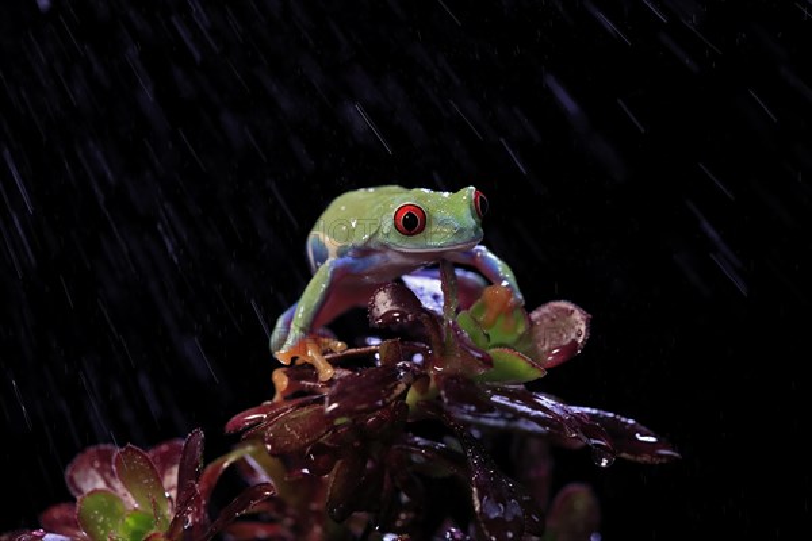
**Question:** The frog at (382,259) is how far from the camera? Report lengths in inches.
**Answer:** 9.4in

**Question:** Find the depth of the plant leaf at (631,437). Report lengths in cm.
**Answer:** 21.2cm

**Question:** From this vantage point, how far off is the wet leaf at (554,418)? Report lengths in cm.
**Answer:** 19.6cm

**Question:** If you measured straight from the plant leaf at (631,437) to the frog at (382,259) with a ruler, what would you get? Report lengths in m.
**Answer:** 0.063m

